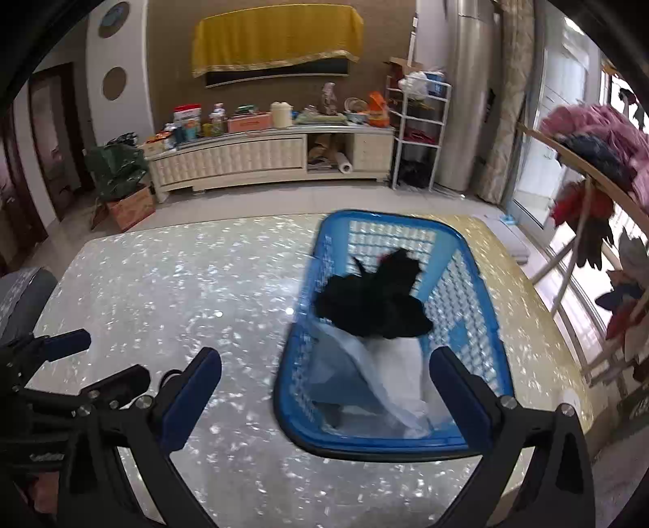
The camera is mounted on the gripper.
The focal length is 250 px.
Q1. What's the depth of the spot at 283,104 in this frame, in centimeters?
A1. 123.3 cm

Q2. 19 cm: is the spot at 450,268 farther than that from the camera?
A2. Yes

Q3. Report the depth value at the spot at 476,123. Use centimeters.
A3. 127.9 cm

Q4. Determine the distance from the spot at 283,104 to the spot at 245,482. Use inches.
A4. 65.0 in

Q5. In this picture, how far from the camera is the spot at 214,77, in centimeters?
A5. 121.5 cm

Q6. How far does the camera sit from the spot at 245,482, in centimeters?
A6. 18.8 cm

